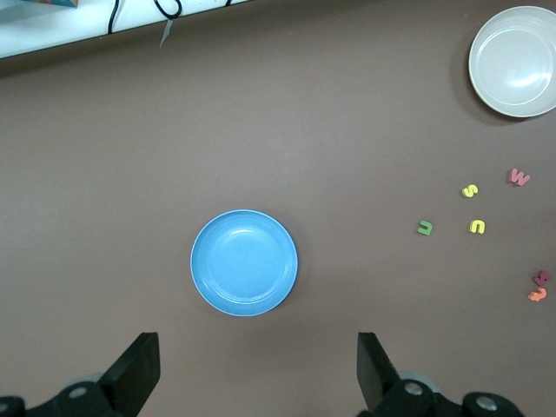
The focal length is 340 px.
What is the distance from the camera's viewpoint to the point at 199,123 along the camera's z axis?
2.085 ft

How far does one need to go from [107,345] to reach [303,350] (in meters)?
0.382

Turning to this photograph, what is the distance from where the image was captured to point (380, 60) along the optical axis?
0.627 meters

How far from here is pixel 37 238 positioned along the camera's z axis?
0.647 meters

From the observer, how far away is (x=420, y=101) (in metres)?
0.628

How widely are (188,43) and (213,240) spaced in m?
0.375

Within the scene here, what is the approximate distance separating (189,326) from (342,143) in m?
0.455

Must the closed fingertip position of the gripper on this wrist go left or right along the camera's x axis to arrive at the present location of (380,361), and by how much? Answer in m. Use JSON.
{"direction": "right", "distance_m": 0.047}

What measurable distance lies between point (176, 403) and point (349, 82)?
70.2 cm

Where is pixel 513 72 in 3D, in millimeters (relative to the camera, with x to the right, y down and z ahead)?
(432, -259, 618)

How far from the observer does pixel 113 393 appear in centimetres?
11.2

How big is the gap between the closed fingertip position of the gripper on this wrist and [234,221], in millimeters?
473

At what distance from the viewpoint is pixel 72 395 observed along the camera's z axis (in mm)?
101

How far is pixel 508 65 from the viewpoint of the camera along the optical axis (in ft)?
2.026

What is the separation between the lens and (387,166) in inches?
24.90

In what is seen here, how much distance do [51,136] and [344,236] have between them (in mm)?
592

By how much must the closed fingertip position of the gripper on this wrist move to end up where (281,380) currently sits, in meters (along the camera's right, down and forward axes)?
(0.011, 0.262, 0.483)

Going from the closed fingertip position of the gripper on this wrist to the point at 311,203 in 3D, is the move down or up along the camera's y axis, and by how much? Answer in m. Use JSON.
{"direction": "up", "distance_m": 0.078}

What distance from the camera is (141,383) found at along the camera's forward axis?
13.0 centimetres

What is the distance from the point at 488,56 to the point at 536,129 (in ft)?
0.537

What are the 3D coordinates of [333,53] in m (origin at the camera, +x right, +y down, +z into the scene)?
(0.098, -0.298, 0.628)

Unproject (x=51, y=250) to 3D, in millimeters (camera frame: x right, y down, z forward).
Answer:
(-444, 74, 647)
